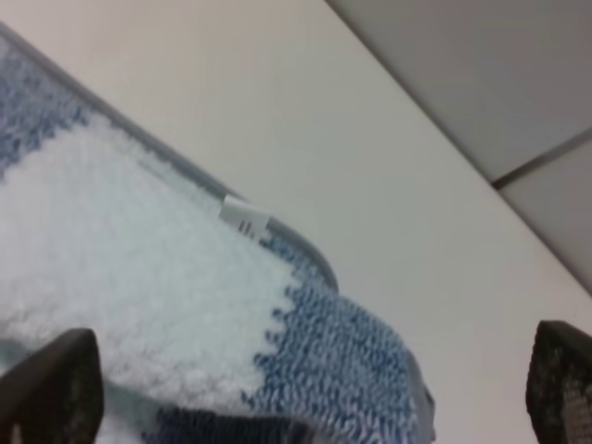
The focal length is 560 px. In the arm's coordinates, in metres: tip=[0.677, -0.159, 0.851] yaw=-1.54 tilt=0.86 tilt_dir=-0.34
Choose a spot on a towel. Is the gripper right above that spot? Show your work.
Towel: pixel (210, 319)
Going straight down, the gripper lands at: (254, 381)
Error right in the picture ≈ -0.011 m
Error up in the picture ≈ 0.016 m
Picture right, in the arm's axes = (cos(yaw), sin(yaw)) = (cos(-1.54), sin(-1.54)) = (0.031, -1.000)
Picture up, in the arm's axes = (-sin(yaw), cos(yaw)) = (1.000, 0.031)
Move = error right * picture right + error up * picture up = -0.011 * (0.031, -1.000) + 0.016 * (1.000, 0.031) = (0.016, 0.011) m
New position = tip + move = (0.677, -0.159) + (0.016, 0.011) = (0.693, -0.148) m
Distance to move = sqrt(0.016^2 + 0.011^2) = 0.019 m
Lined up (within 0.02 m)? 0.019 < 0.02, so yes
